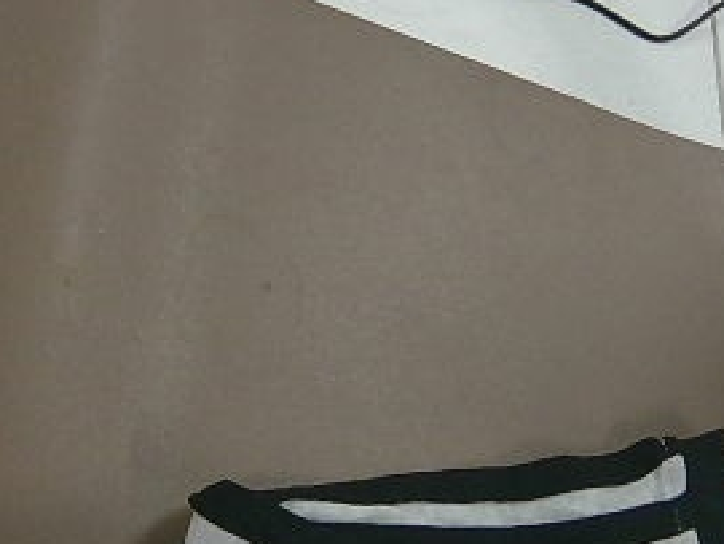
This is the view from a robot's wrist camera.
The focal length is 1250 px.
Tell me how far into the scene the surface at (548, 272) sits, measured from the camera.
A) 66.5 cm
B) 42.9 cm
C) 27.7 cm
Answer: B
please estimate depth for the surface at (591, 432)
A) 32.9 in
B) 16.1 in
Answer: B
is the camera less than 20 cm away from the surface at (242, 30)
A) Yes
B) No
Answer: B
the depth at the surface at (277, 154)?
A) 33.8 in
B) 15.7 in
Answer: B
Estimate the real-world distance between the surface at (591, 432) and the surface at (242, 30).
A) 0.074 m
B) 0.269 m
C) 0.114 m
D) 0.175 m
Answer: D
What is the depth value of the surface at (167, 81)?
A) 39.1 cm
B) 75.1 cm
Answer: A
